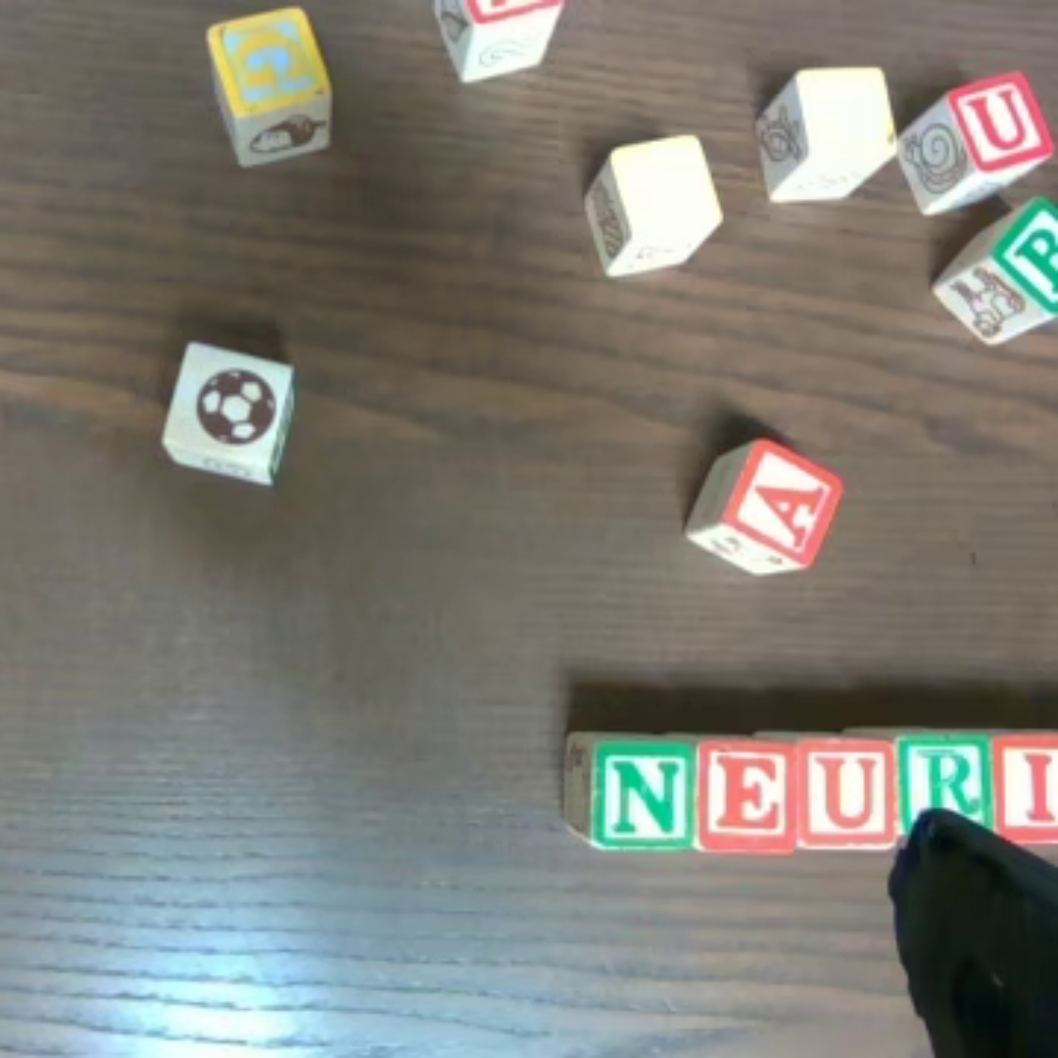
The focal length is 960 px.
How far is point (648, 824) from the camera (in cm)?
26.3
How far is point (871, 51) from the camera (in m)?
0.34
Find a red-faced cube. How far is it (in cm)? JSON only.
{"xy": [774, 495], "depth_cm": 27.9}
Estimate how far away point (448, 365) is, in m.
0.30
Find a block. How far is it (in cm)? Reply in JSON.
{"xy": [263, 48], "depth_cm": 27.8}
